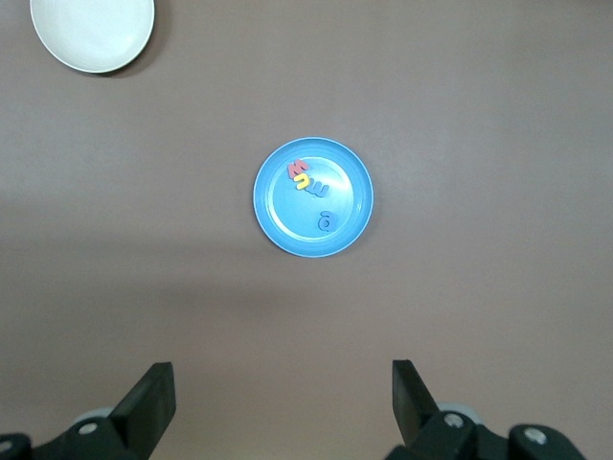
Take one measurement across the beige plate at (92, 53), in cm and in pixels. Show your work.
Real size ≈ 17.6 cm
Edge pixels: (38, 36), (149, 36)
Size in pixels = 149 − 38 = 111 px
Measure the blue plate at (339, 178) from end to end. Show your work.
Real size ≈ 20.0 cm
Edge pixels: (253, 197), (374, 197)
Size in pixels = 374 − 253 = 121 px
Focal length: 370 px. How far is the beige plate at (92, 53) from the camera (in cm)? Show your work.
Depth = focal length × real size / size in pixels = 370 × 17.6 / 111 = 58.7 cm
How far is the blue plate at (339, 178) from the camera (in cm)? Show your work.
Depth = focal length × real size / size in pixels = 370 × 20.0 / 121 = 61.2 cm
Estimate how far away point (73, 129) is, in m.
0.631
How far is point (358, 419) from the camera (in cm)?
67.1
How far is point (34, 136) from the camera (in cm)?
63.3
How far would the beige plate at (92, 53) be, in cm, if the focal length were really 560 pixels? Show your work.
Depth = focal length × real size / size in pixels = 560 × 17.6 / 111 = 88.8 cm
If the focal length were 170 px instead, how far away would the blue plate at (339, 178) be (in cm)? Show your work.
Depth = focal length × real size / size in pixels = 170 × 20.0 / 121 = 28.1 cm
